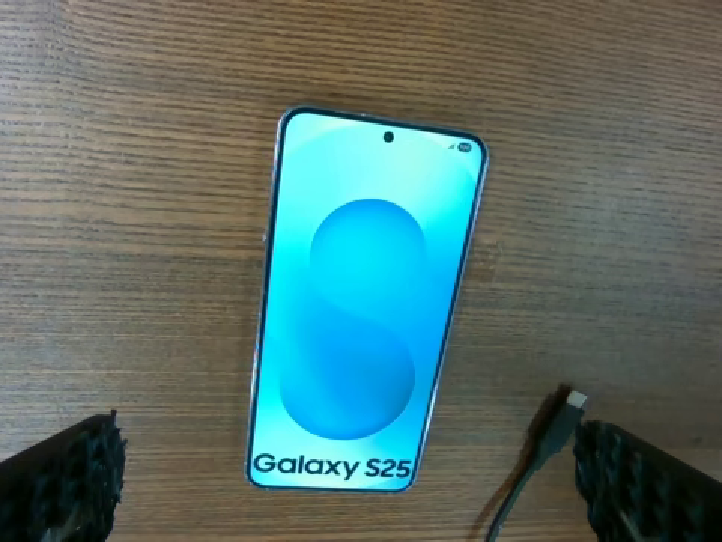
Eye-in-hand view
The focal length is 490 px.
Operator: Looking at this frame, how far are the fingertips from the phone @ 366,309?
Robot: About 8.3 cm.
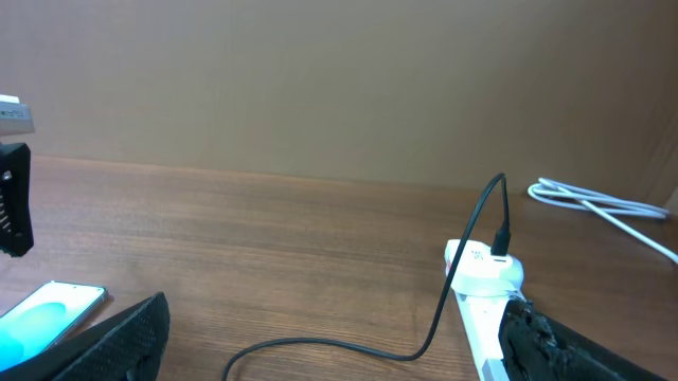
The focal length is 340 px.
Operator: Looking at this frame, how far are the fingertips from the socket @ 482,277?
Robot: About 27.6 cm.
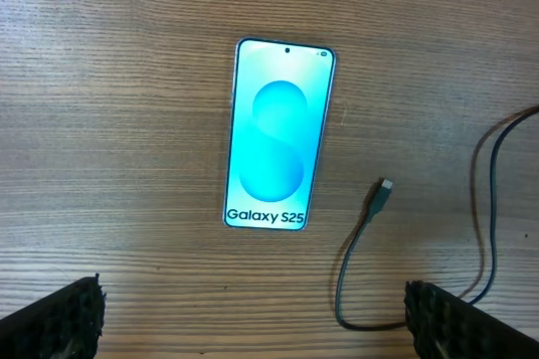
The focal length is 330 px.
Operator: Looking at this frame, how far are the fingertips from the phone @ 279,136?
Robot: About 16.7 cm.
